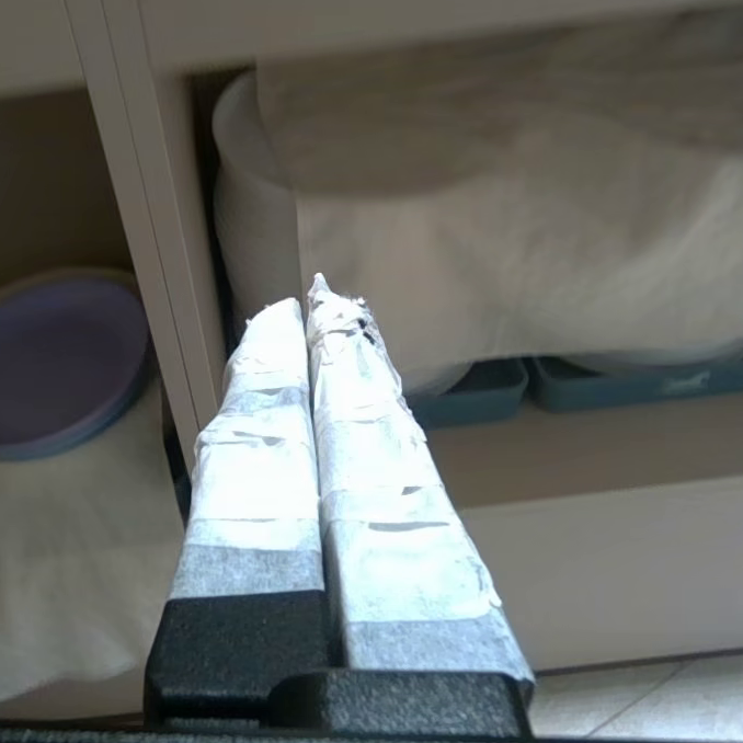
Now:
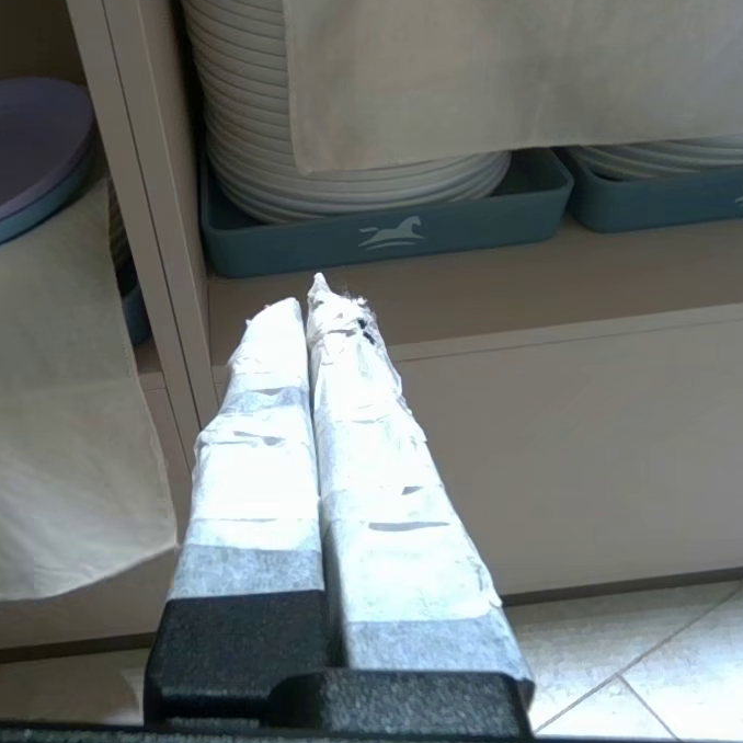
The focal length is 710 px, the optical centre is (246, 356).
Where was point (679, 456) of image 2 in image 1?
[618, 581]
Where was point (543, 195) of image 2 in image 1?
[503, 389]
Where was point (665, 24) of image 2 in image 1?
[591, 290]
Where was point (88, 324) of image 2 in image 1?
[148, 504]
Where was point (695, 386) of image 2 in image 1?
[625, 537]
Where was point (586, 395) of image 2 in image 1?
[538, 544]
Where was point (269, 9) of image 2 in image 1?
[289, 278]
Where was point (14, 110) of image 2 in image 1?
[80, 304]
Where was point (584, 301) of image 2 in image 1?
[534, 480]
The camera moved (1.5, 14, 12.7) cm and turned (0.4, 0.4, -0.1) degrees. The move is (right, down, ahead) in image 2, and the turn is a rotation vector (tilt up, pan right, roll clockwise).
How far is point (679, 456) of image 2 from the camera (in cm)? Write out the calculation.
Match in image 1: (618, 581)
Lens distortion: small
Without the rotation = (618, 581) rotated by (-0.4, -0.4, 0.1) degrees = (612, 586)
Shift in y = 586 - 456 = 130 px
Pixels from centre = 586 - 356 = 230 px
Depth = (focal length * move down - pixels from centre * move ahead) / shift = (710 * 14 - 230 * 12.7) / 130 = (9940 - 2921) / 130 = 7019 / 130 = 54.0 cm
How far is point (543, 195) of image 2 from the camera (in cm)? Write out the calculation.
Match in image 1: (503, 389)
Lens distortion: small
Without the rotation = (503, 389) rotated by (-0.4, -0.4, 0.1) degrees = (497, 394)
Shift in y = 394 - 195 = 199 px
Pixels from centre = 394 - 356 = 38 px
Depth = (focal length * move down - pixels from centre * move ahead) / shift = (710 * 14 - 38 * 12.7) / 199 = (9940 - 482.6) / 199 = 9457.4 / 199 = 47.5 cm
